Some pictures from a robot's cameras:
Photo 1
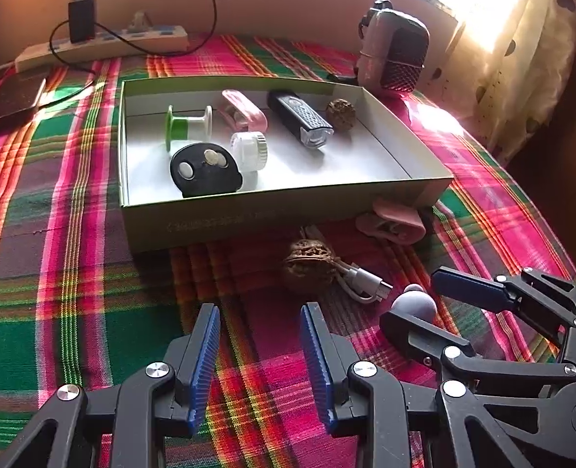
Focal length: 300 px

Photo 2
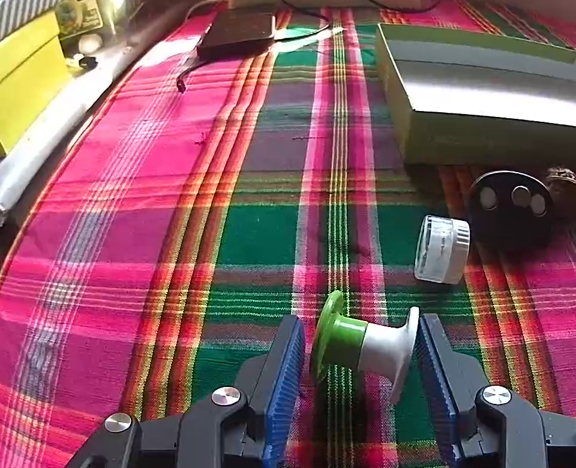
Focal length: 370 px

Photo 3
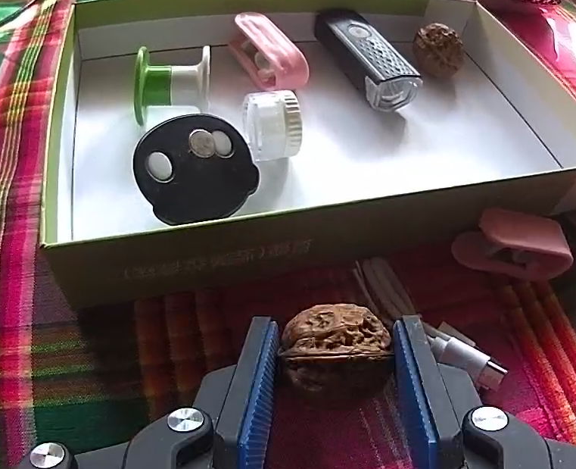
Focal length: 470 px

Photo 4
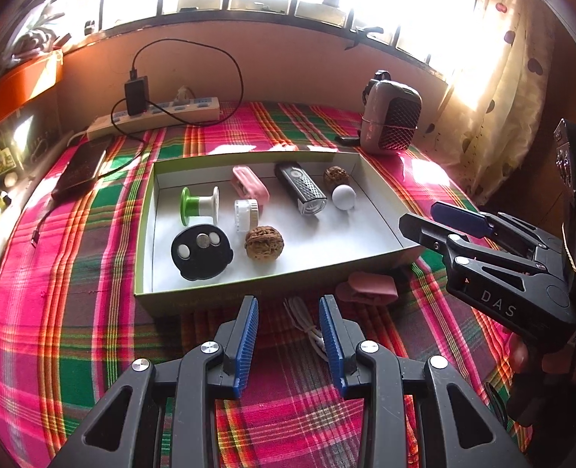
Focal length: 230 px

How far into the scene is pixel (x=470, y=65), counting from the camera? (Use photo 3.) Estimated at 26.7 cm.
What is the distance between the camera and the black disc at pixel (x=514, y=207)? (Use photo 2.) 14.8 cm or so.
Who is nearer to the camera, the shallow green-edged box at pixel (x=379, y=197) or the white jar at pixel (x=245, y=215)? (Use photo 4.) The white jar is closer to the camera.
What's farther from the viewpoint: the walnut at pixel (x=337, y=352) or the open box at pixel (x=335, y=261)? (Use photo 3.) My answer is the open box.
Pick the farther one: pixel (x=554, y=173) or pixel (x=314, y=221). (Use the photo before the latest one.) The farther one is pixel (x=554, y=173).
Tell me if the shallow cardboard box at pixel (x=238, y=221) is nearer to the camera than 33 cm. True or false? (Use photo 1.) true
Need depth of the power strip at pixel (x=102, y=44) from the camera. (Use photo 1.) Somewhere near 28.7 cm.
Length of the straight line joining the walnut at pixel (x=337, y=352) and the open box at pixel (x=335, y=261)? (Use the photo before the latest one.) approx 5.6 cm
